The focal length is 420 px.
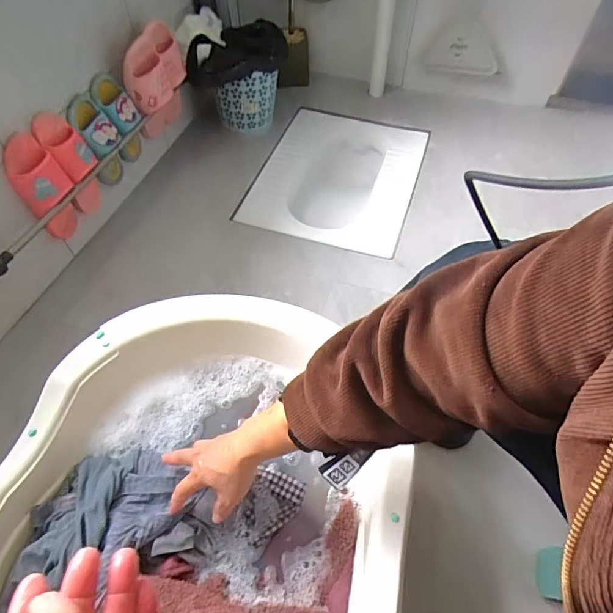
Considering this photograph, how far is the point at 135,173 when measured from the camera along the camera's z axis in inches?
44.38

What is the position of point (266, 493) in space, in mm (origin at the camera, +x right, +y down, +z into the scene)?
(-57, 267, 598)

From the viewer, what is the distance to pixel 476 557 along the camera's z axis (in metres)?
0.634

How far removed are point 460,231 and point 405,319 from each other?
87.9cm

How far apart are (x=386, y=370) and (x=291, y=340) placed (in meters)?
0.373

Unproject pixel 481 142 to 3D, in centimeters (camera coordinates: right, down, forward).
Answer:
(54.1, -50.4, 131.4)

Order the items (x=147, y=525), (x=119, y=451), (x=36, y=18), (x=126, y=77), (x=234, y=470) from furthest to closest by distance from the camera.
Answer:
(x=36, y=18), (x=126, y=77), (x=119, y=451), (x=147, y=525), (x=234, y=470)

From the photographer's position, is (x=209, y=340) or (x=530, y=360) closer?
(x=530, y=360)

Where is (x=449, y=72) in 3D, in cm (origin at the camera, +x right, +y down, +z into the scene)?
(46.7, -76.3, 139.8)

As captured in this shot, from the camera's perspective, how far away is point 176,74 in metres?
1.087

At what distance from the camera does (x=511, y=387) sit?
26.5 cm

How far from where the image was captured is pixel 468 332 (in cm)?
27.1

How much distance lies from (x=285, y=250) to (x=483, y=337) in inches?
32.45

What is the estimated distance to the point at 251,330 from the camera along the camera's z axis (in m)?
0.681

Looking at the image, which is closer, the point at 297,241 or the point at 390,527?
the point at 390,527

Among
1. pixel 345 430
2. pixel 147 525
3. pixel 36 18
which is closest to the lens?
pixel 345 430

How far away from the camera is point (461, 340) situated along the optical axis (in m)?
0.273

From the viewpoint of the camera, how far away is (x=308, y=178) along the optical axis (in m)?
1.465

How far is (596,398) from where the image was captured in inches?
8.63

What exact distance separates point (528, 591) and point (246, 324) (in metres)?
0.572

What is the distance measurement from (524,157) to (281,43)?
0.821 metres

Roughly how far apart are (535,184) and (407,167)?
116.1 centimetres

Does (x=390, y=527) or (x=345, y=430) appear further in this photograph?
(x=390, y=527)
